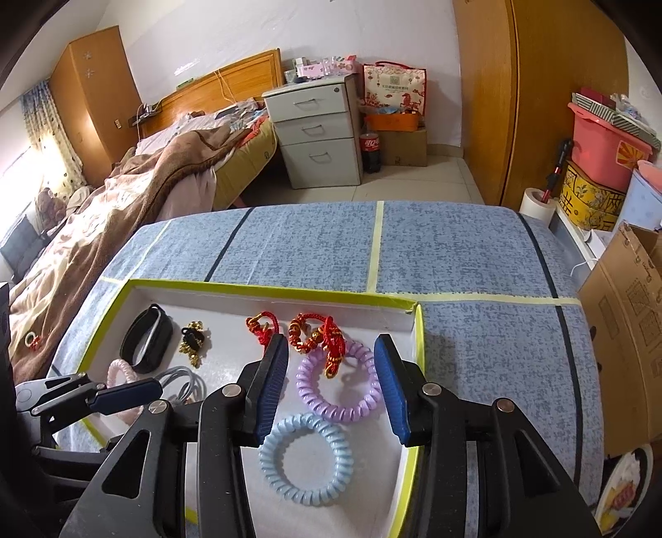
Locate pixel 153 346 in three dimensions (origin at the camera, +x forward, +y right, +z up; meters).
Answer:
(0.166, -0.144, -0.056)

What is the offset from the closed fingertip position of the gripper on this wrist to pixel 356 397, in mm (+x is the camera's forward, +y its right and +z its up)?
(5, 14, -32)

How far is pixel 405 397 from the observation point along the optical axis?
7.4 centimetres

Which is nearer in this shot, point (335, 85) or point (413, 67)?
point (335, 85)

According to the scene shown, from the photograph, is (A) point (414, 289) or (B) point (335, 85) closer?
(A) point (414, 289)

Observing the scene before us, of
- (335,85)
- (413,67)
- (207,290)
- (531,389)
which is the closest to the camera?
(531,389)

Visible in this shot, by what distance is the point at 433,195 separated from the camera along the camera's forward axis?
1.119 metres

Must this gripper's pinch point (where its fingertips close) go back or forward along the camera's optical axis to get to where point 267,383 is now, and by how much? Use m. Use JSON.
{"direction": "back", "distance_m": 0.046}

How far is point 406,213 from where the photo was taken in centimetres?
23.5

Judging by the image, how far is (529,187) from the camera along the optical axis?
2.174 ft

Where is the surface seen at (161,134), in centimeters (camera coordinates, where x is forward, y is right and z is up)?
(134.4, -123.1, 105.5)

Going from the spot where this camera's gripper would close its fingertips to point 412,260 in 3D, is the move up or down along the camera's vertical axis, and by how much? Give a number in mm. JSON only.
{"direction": "up", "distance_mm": 51}

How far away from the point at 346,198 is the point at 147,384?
1199mm

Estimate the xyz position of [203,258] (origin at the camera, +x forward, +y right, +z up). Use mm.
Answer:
(252, -136, 21)

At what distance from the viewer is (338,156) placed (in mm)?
1160

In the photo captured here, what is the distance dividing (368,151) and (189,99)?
1.387m

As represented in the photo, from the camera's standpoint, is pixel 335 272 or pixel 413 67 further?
pixel 413 67

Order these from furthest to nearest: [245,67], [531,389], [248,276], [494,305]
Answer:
1. [245,67]
2. [248,276]
3. [494,305]
4. [531,389]

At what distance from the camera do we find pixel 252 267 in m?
0.226

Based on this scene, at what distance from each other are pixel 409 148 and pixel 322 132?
517mm

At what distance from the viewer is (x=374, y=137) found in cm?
119.0

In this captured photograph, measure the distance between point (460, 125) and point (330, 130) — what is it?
856 mm

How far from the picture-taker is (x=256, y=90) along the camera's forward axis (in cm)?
121.9

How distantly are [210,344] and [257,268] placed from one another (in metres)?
0.080

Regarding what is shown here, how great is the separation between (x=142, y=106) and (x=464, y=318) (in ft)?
8.331

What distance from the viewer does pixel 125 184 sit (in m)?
0.938

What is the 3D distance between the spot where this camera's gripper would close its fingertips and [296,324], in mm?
41
